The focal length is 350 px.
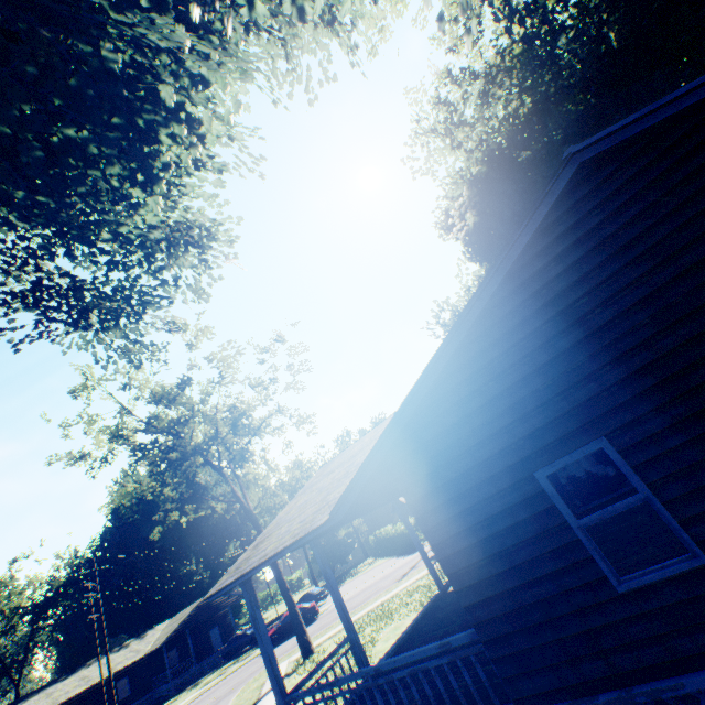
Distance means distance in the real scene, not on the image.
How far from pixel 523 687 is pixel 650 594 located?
219cm

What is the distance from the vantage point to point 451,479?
5691 mm

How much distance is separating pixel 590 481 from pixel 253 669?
85.7 feet

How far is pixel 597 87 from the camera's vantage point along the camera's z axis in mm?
13742

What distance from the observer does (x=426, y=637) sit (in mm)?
9539

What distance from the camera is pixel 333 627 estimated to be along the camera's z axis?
74.6 ft

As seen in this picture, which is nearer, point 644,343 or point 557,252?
point 644,343

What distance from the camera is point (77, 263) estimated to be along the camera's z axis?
1791 cm

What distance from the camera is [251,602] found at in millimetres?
7980

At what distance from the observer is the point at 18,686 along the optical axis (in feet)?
144

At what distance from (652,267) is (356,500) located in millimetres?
5531

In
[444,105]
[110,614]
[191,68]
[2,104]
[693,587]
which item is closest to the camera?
[693,587]

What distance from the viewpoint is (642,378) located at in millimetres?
4453

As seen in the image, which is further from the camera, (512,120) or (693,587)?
(512,120)

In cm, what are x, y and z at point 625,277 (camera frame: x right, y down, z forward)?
(361, -100, 466)

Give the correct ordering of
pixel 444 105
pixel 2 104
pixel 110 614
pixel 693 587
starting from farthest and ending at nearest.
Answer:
pixel 110 614
pixel 444 105
pixel 2 104
pixel 693 587

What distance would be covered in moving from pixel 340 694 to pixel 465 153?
22.6 m

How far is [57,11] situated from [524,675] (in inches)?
597

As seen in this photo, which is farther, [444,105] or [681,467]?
[444,105]

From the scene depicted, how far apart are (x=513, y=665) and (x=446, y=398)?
381cm

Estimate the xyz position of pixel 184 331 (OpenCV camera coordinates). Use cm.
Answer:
(-964, -123, 2023)

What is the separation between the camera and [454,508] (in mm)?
5617

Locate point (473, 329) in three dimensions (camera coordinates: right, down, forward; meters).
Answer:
(1.96, -0.37, 5.73)
